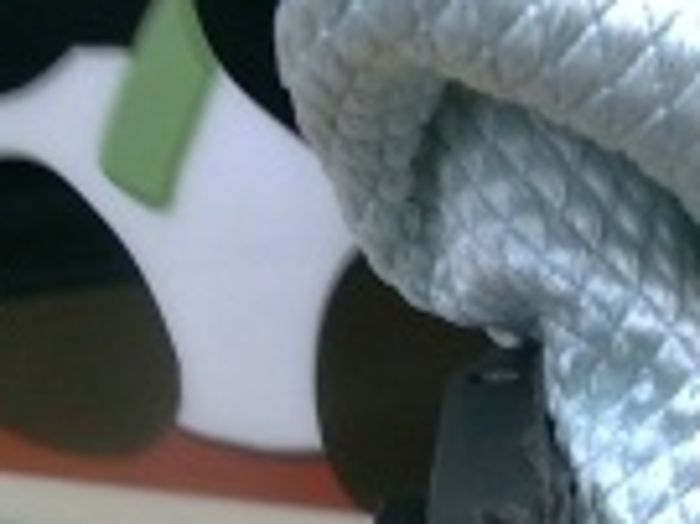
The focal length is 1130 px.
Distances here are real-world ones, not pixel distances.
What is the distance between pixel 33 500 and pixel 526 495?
0.343 ft

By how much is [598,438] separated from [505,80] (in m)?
0.03

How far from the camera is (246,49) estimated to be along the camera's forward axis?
11.6cm

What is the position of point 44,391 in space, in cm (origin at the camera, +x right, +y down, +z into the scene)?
(-3.7, 1.7, 14.9)

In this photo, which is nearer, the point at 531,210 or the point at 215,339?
the point at 531,210

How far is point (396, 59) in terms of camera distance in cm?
8.1

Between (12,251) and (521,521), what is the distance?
0.278 ft

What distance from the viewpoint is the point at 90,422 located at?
0.489ft

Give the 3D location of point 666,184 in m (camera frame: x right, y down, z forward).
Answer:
(0.023, -0.006, 0.081)

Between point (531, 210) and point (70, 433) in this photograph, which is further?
point (70, 433)

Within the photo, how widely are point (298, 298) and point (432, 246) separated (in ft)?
0.13

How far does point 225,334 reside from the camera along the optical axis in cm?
13.5

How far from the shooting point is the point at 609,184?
8.3cm

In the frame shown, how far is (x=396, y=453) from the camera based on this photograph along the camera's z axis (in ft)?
0.43

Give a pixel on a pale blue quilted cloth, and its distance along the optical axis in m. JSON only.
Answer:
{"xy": [661, 153], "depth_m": 0.078}

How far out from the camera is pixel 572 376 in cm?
8.3

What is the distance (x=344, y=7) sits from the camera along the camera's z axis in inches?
3.14
